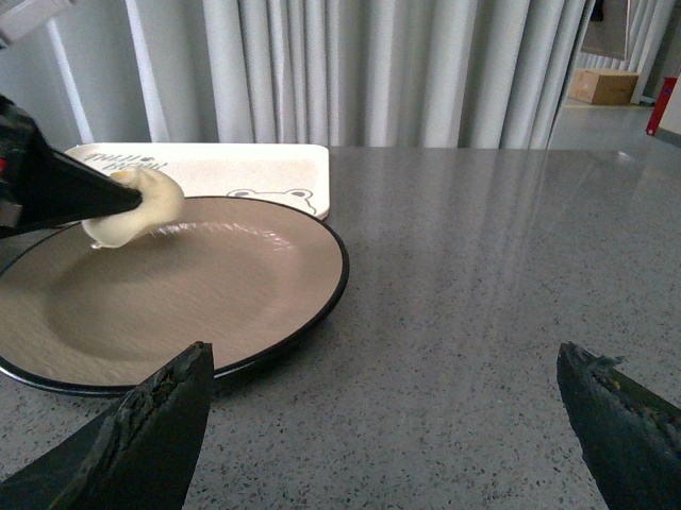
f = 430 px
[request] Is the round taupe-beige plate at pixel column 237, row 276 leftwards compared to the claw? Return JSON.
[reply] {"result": true}
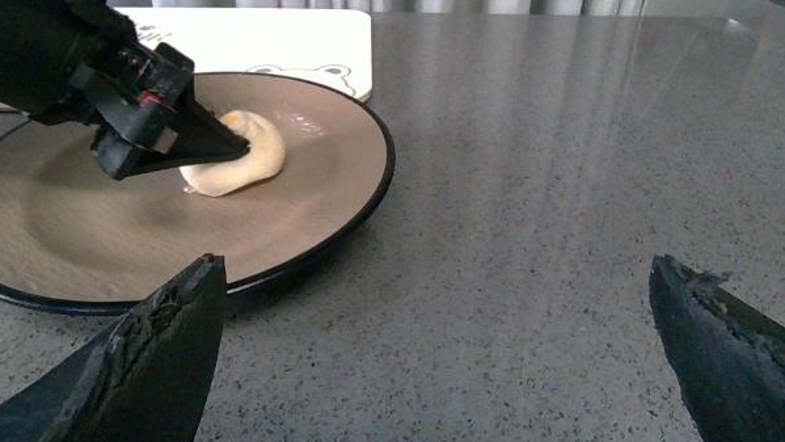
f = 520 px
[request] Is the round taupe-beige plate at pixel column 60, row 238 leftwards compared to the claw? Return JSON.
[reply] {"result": true}
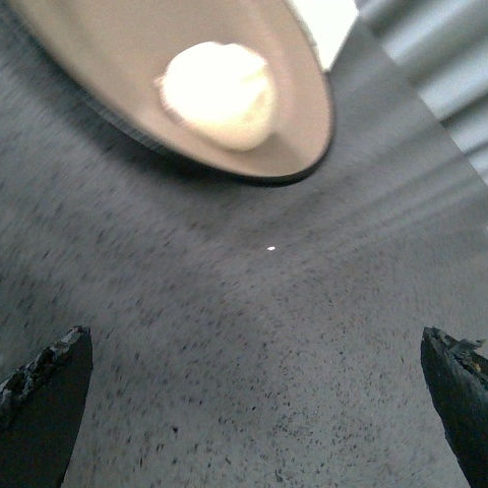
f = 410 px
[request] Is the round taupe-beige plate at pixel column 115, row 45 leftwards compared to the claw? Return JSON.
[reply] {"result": true}
